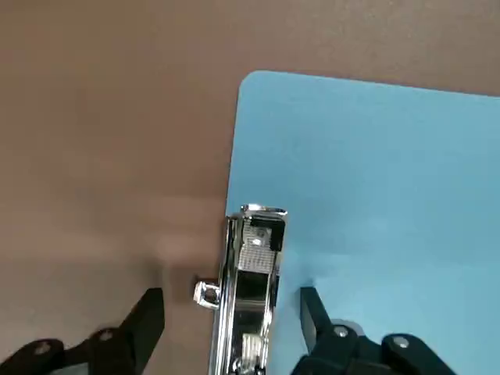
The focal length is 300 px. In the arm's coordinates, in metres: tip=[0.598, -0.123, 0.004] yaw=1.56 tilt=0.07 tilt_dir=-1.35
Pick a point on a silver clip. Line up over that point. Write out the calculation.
Silver clip: at (251, 276)
Spot straight below the gripper: (234, 294)
Gap right in the picture ≈ 0.011 m
Gap up in the picture ≈ 0.015 m
Picture right, in the arm's axes = (cos(yaw), sin(yaw)) = (cos(1.56), sin(1.56)) = (0.011, 1.000)
Picture up, in the arm's axes = (-sin(yaw), cos(yaw)) = (-1.000, 0.011)
Move = gap right × picture right + gap up × picture up = 0.011 × (0.011, 1.000) + 0.015 × (-1.000, 0.011) = (-0.015, 0.011) m
Target = tip + move = (0.598, -0.123) + (-0.015, 0.011) = (0.583, -0.112) m
Distance to move = √((-0.015)² + 0.011²) = 0.019 m
Lined up before the move (within 0.02 m)? 0.019 < 0.02, so yes
